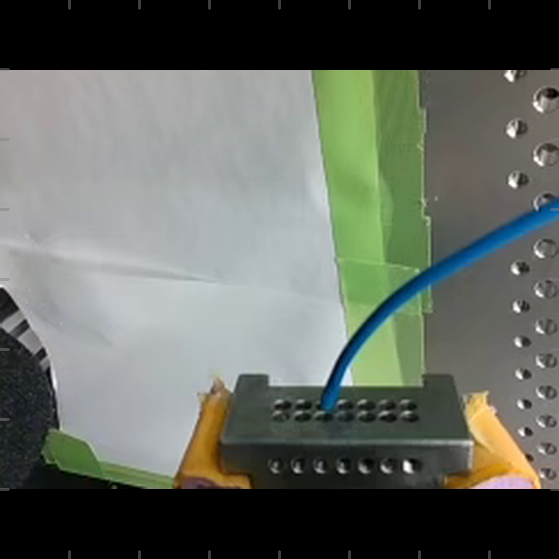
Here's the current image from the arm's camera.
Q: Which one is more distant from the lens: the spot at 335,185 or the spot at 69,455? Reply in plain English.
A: Comparing the spot at 69,455 and the spot at 335,185, the more distant object is the spot at 69,455.
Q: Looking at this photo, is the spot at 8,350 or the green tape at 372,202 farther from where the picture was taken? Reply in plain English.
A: Between the spot at 8,350 and the green tape at 372,202, the more distant from the lens is the spot at 8,350.
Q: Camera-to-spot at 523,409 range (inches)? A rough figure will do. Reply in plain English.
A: The camera sees the spot at 523,409 at a depth of 13 inches.
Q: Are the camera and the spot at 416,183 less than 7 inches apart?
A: No.
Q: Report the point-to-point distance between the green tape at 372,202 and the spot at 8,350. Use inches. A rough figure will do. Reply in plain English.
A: The vector from the green tape at 372,202 to the spot at 8,350 has a length of 13 inches.
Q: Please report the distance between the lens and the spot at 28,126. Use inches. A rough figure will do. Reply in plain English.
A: The distance from the camera to the spot at 28,126 is 14 inches.
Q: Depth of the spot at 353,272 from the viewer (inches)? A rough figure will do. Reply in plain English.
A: The distance between the lens and the spot at 353,272 is 12 inches.
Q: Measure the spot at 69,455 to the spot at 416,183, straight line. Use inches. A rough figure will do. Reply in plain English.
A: The distance from the spot at 69,455 to the spot at 416,183 is 16 inches.
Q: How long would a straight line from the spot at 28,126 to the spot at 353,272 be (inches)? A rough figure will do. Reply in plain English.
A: A straight line from the spot at 28,126 to the spot at 353,272 would be 7 inches long.
